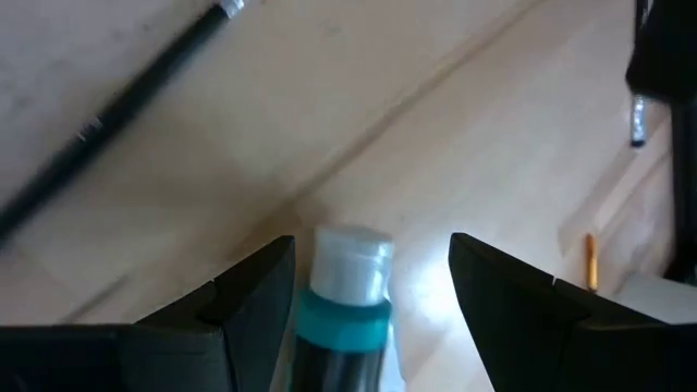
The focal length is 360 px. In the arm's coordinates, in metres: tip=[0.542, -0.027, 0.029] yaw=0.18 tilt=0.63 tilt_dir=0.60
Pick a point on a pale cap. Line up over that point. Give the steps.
Pale cap: at (351, 256)
Going straight down, the gripper lands at: (379, 253)
Offset right in the image ≈ -0.009 m
Offset up in the image ≈ 0.000 m
Image right, in the arm's axes = (cos(yaw), sin(yaw)) = (cos(0.18), sin(0.18)) = (0.984, 0.179)
Image up, in the arm's axes = (-sin(yaw), cos(yaw)) = (-0.179, 0.984)
Move = offset right · image right + offset up · image up = -0.009 · (0.984, 0.179) + 0.000 · (-0.179, 0.984) = (-0.009, -0.002) m
Target = tip + move = (0.542, -0.027) + (-0.009, -0.002) = (0.533, -0.029) m
Distance to move = √((-0.009)² + (-0.002)²) = 0.009 m
Lined up to begin with (within 0.02 m)? 0.009 < 0.02, so yes
